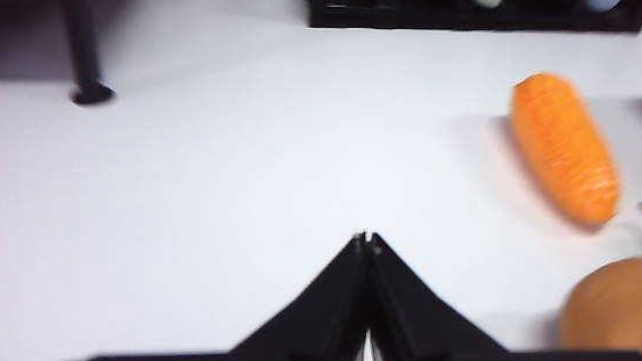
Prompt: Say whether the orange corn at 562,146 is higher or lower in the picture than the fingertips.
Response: Higher.

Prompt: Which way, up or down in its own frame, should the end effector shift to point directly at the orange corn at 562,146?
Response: Down.

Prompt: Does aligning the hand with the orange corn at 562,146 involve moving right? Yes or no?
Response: Yes.

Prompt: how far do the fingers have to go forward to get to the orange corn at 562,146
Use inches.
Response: About 7.5 in.

